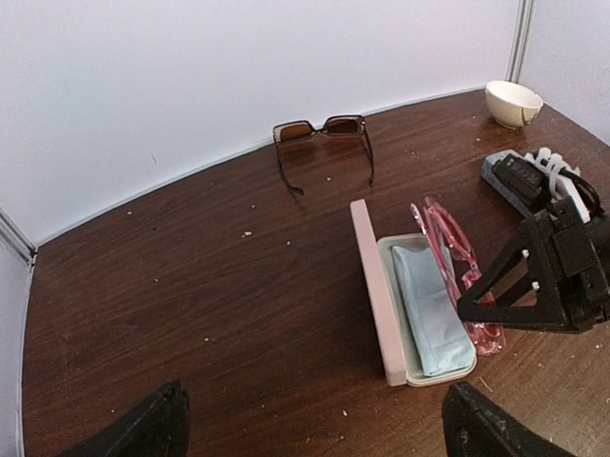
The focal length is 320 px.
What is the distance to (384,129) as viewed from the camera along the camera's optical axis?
1.716ft

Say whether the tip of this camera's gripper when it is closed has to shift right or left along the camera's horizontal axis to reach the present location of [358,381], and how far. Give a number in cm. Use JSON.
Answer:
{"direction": "right", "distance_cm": 3.9}

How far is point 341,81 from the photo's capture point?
0.526 m

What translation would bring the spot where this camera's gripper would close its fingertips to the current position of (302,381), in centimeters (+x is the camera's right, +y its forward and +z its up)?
(-1.1, 17.3, -7.5)

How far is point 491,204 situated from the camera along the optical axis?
0.386 metres

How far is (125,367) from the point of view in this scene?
28.1cm

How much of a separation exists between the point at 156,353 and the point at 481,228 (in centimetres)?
40.1

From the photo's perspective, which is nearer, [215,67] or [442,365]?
[442,365]

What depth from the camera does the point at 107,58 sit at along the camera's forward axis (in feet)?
1.097

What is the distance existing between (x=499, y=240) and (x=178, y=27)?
511 millimetres

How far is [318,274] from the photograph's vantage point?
342mm

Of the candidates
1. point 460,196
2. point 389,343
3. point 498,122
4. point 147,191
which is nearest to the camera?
point 389,343

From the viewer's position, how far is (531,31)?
568mm

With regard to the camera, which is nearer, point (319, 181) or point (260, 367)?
point (260, 367)

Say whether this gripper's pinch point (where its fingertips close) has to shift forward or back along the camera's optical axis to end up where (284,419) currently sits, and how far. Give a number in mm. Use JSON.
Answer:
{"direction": "forward", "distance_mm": 151}

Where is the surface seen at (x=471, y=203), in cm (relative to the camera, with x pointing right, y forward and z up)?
(21.0, 39.0, 4.6)

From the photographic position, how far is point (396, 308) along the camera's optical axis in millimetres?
290

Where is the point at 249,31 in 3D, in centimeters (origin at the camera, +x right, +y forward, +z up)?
(-9.5, 40.4, 30.7)

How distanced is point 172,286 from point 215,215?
0.116 meters

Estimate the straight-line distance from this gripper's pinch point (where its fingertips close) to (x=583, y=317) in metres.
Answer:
0.156

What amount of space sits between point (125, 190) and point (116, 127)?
0.385ft

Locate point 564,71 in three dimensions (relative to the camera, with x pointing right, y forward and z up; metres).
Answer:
(0.604, 0.535, 0.400)

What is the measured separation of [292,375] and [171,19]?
0.466m

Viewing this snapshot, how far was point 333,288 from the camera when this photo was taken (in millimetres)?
329

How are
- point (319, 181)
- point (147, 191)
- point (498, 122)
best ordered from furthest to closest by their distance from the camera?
point (498, 122) > point (147, 191) > point (319, 181)

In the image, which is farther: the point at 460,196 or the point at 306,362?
the point at 460,196

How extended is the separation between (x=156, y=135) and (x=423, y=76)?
0.529 metres
